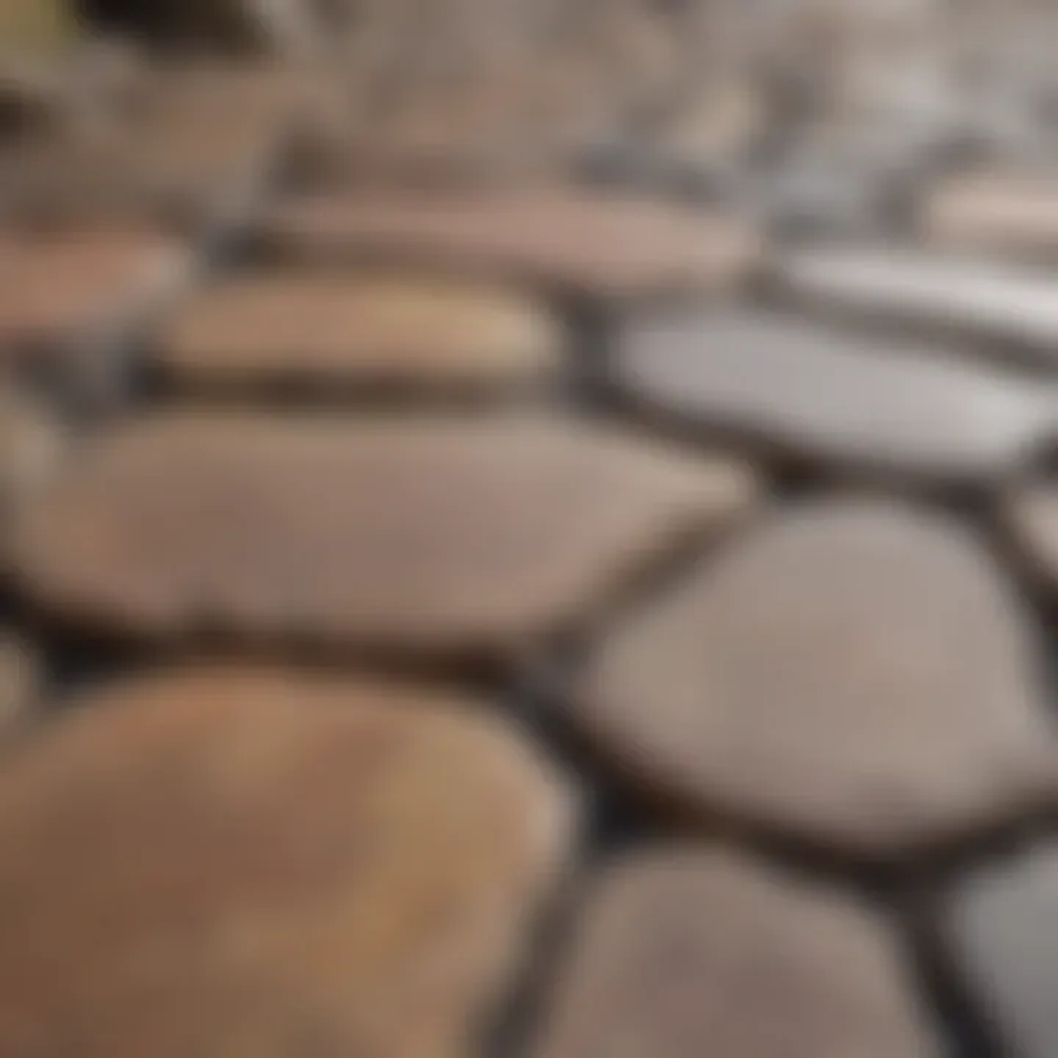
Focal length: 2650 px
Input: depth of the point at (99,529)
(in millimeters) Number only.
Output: 1450
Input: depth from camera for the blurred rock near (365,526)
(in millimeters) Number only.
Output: 1453
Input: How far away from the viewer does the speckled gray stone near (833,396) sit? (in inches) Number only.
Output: 64
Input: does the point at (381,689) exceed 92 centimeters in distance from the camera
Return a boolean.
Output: true
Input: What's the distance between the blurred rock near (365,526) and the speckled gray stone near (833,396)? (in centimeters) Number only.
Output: 34
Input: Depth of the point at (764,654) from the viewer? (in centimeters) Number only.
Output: 133
